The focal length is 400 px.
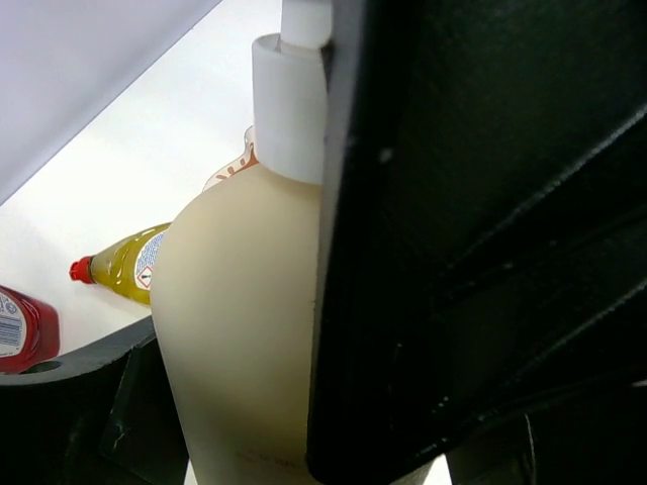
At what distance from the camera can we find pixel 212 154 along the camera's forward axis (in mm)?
488

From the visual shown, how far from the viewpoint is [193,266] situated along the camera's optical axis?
79 millimetres

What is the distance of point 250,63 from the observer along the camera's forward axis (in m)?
0.550

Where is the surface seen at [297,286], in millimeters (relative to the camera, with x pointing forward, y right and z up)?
(70, -5, -7)

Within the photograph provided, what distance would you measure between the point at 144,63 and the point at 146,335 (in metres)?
0.620

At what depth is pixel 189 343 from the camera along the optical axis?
75 millimetres

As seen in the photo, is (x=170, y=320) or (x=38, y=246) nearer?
(x=170, y=320)

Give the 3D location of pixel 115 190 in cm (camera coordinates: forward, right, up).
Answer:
(48.9, -26.1, 7.0)

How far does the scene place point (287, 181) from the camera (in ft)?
0.253

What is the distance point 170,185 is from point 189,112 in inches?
4.58

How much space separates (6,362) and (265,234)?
1.344ft

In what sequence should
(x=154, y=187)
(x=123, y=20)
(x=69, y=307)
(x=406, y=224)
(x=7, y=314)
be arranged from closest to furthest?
(x=406, y=224)
(x=7, y=314)
(x=69, y=307)
(x=154, y=187)
(x=123, y=20)

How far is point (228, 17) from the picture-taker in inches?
23.74

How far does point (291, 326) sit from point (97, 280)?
401 millimetres

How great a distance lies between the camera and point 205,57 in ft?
1.874

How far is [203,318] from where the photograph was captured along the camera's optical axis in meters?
0.074

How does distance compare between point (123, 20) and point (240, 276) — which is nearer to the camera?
point (240, 276)
